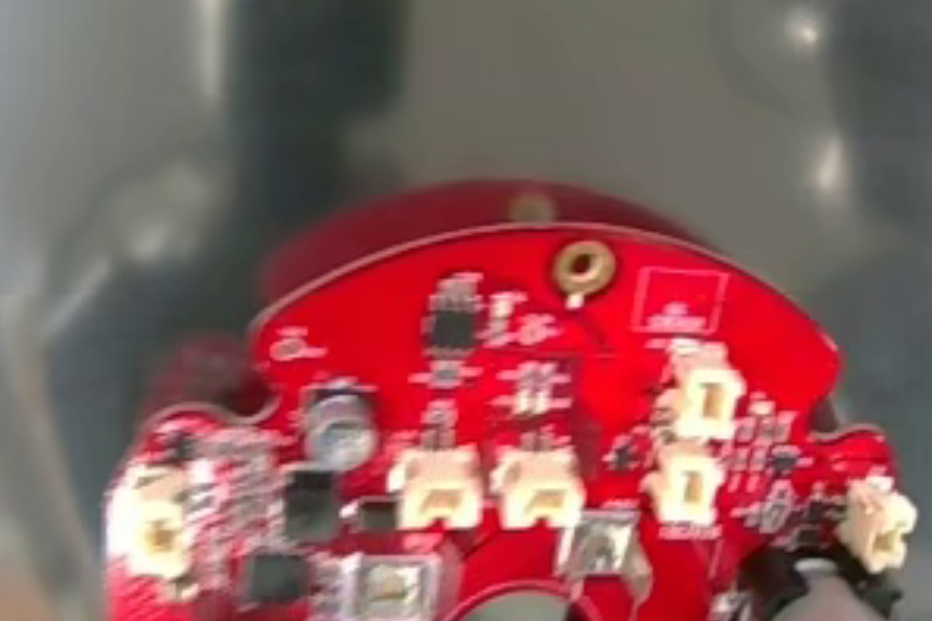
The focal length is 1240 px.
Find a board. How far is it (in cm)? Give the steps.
Location: (494, 550)
Endpoints: (113, 482), (898, 596)
Size in pixels = √((898 - 113)² + (596 - 482)²) = 793 px
Real size ≈ 8.9 cm
Distance from the camera = focal length × real size / size in pixels = 1240 × 8.9 / 793 = 13.9 cm
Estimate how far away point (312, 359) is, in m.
0.125
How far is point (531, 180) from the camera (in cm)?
14.3
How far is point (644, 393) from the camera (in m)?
0.136
